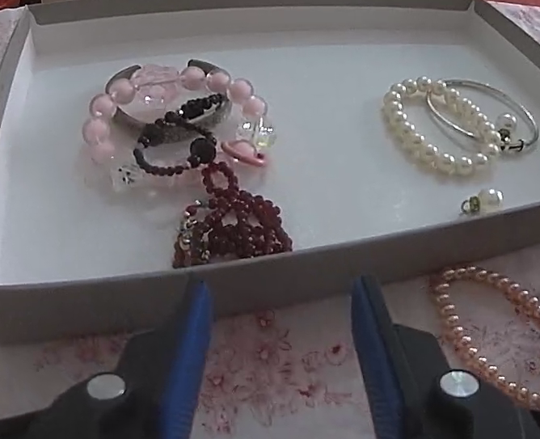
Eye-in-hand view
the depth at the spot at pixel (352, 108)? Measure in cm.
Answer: About 26.8 centimeters.
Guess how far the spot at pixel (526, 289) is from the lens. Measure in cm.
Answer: Depth: 19.3 centimeters.
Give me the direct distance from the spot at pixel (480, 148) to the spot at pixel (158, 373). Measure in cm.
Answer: Best guess: 22.6 centimeters.
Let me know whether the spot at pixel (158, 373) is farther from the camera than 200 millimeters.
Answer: no
